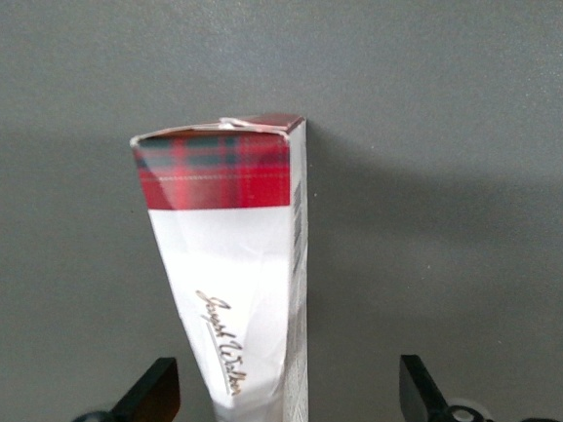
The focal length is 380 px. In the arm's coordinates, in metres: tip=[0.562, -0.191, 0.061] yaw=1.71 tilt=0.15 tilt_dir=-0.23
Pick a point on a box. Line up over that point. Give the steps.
Box: pixel (223, 182)
Spot straight below the gripper: (285, 360)
Offset right in the picture ≈ -0.005 m
Offset up in the picture ≈ 0.085 m
Picture right, in the arm's axes = (cos(yaw), sin(yaw)) = (cos(1.71), sin(1.71)) = (-0.139, 0.990)
Picture up, in the arm's axes = (-sin(yaw), cos(yaw)) = (-0.990, -0.139)
Move = offset right × picture right + offset up × picture up = -0.005 × (-0.139, 0.990) + 0.085 × (-0.990, -0.139) = (-0.083, -0.017) m
Goal = tip + move = (0.562, -0.191) + (-0.083, -0.017) = (0.479, -0.208) m
Distance to move = √((-0.083)² + (-0.017)²) = 0.085 m
Lined up already (within 0.02 m)? 0.085 ≥ 0.02, so no
